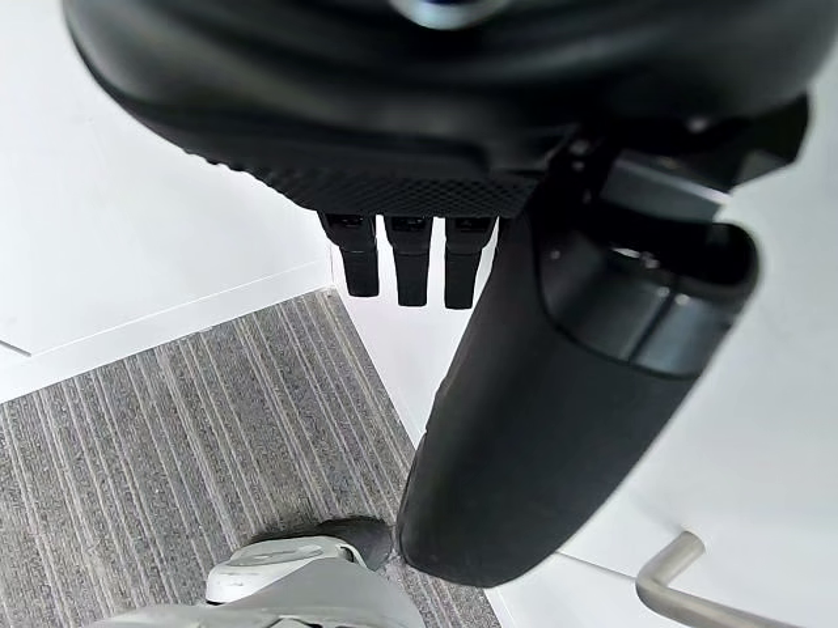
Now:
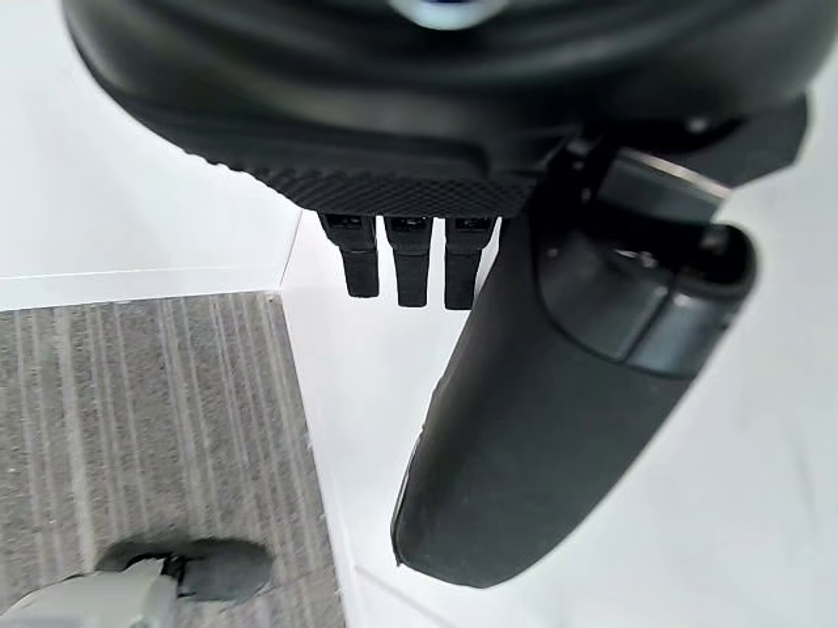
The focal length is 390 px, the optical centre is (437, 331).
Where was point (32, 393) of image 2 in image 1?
[155, 423]
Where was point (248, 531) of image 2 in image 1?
[364, 507]
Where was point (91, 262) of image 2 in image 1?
[167, 298]
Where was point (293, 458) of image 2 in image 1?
[387, 434]
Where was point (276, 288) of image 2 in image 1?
[331, 284]
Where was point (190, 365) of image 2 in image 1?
[276, 371]
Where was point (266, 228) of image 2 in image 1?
[301, 224]
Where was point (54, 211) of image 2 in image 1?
[119, 258]
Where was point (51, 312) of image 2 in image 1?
[152, 352]
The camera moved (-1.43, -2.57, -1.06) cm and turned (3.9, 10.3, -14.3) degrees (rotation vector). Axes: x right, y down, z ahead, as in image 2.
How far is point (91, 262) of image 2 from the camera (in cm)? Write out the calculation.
In image 1: (167, 298)
Lens distortion: small
With the camera's turn undone = (167, 298) rotated by (-3.9, -10.3, 14.3) degrees = (68, 237)
Shift in y = 237 - 262 = -25 px
Pixels from centre = 237 - 331 = -94 px
Depth = (focal length * move down - pixels from centre * move ahead) / shift = (390 * (-2.57) - (-94) * (-1.06)) / (-25) = (-1002.3 - 99.64) / (-25) = -1101.94 / (-25) = 44.1 cm
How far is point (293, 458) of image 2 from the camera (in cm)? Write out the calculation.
In image 1: (387, 434)
Lens distortion: small
With the camera's turn undone = (387, 434) rotated by (-3.9, -10.3, 14.3) degrees = (283, 443)
Shift in y = 443 - 458 = -15 px
Pixels from centre = 443 - 331 = 112 px
Depth = (focal length * move down - pixels from centre * move ahead) / shift = (390 * (-2.57) - 112 * (-1.06)) / (-15) = (-1002.3 - (-118.72)) / (-15) = -883.58 / (-15) = 58.9 cm
